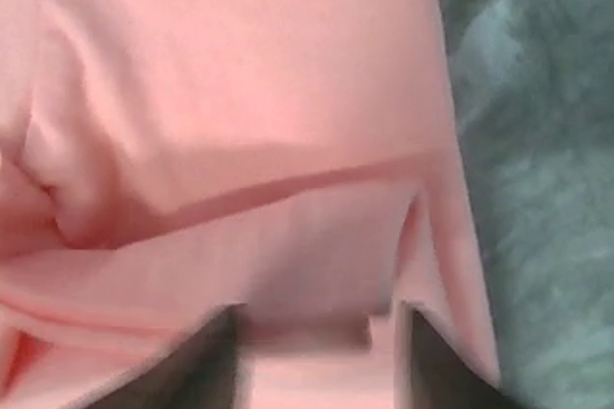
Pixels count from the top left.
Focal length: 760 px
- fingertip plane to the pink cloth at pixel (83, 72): 5.3 centimetres
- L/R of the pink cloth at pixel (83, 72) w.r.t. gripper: Left
